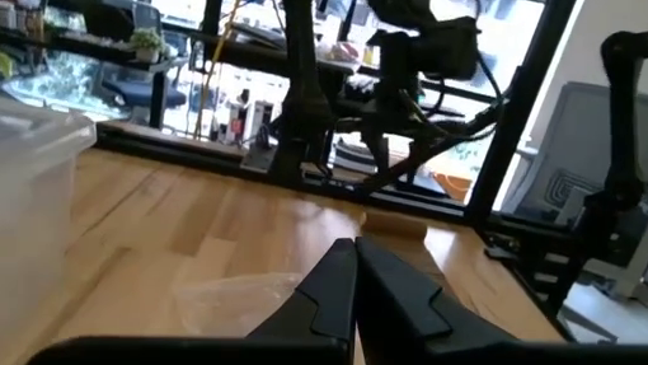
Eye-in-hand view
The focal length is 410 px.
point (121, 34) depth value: 241.3 centimeters
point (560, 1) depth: 65.4 centimeters
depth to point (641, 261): 191.4 centimeters
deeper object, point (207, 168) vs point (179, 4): Point (179, 4)
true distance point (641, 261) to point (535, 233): 152.9 centimeters
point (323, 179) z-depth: 77.5 centimeters
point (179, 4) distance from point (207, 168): 260.2 centimeters
